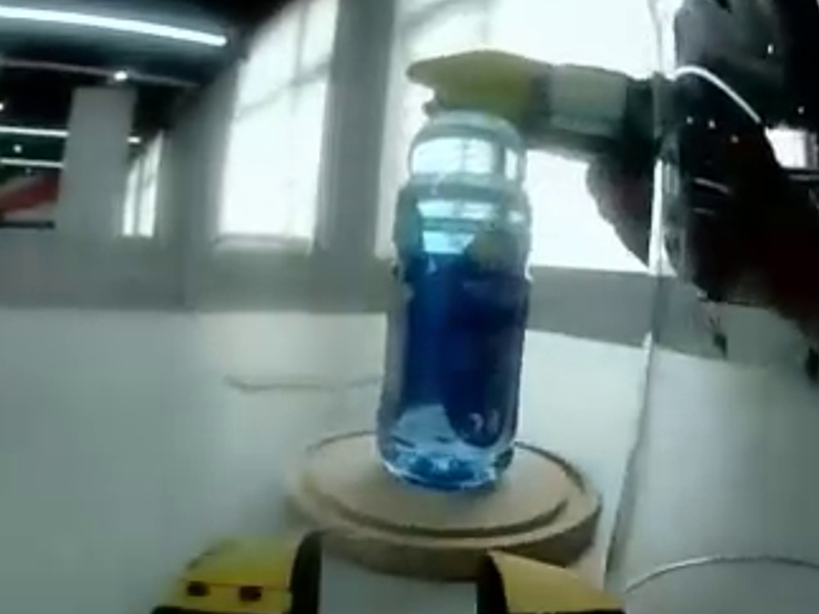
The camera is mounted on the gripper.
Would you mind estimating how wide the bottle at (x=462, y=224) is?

Something like 6.3 centimetres.

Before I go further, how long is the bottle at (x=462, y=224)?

Roughly 18.1 centimetres at its longest.

